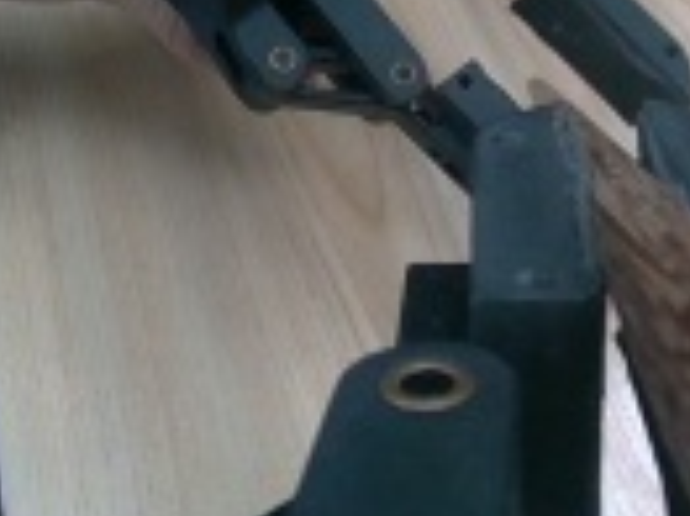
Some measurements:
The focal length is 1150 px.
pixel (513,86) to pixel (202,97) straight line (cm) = 8.6
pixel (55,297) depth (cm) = 29.4
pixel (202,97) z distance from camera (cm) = 32.3
